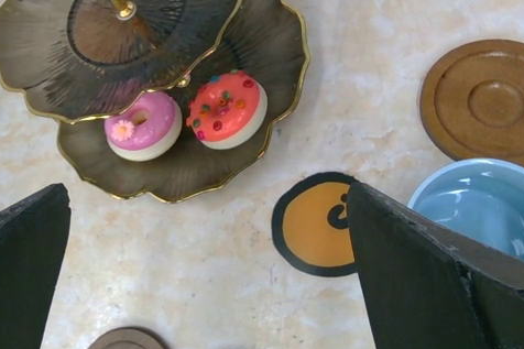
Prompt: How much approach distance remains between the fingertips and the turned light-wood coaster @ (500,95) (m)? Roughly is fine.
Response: 0.18m

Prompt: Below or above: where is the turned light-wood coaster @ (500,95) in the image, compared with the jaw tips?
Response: above

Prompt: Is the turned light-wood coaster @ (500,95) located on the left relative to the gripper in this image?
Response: no

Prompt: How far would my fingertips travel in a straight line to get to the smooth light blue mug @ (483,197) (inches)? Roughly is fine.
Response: 10in

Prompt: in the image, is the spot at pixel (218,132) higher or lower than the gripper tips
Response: higher

